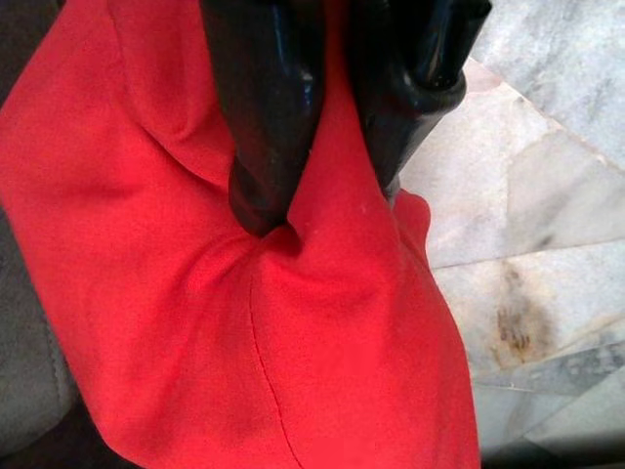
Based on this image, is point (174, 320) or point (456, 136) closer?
point (174, 320)

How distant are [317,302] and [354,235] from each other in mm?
19

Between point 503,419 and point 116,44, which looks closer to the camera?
point 116,44

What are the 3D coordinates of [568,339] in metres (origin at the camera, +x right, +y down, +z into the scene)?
(0.483, 0.201, 0.731)

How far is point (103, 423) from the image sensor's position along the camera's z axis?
115mm

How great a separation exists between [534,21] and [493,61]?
0.06 meters

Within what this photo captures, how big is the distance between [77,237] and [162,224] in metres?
0.03

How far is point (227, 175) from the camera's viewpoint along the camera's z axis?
88mm

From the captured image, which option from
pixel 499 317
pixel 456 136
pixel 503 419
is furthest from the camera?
pixel 503 419

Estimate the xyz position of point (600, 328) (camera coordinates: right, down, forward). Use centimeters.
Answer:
(53.7, 17.8, 72.4)

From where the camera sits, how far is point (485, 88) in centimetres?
52.0

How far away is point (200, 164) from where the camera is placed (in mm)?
89

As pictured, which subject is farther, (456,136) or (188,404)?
(456,136)

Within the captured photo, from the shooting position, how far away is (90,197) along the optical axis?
0.10 meters

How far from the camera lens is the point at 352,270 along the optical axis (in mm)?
66

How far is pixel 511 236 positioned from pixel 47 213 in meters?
0.65

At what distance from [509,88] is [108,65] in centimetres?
55.7

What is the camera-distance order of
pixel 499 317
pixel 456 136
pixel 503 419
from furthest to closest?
pixel 503 419, pixel 499 317, pixel 456 136

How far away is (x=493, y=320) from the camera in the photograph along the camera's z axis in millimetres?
701

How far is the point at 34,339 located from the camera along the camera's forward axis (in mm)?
194

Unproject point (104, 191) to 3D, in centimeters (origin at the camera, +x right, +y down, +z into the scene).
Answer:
(-5.5, -1.1, 10.1)

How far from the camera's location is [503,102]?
0.53 meters
